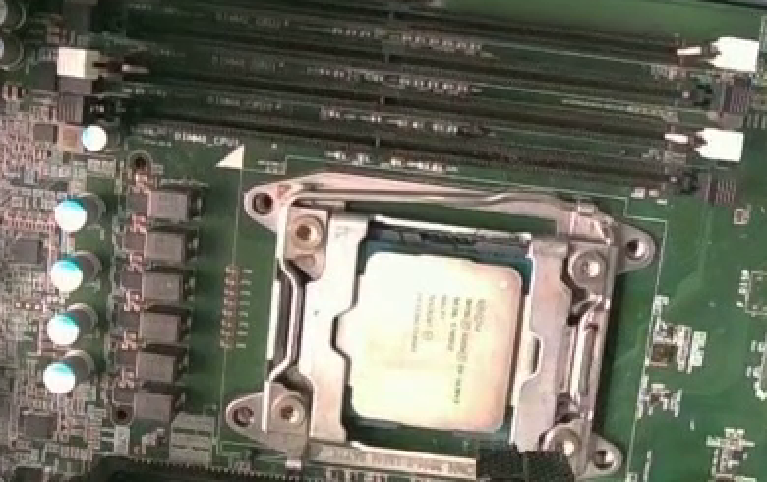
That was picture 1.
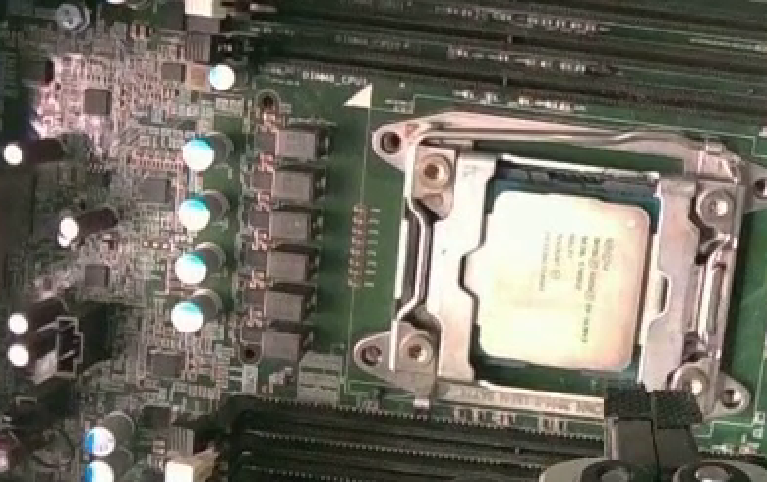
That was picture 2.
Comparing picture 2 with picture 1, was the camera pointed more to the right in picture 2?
No
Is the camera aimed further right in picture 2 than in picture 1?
No
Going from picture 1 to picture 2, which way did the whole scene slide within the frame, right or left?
Right
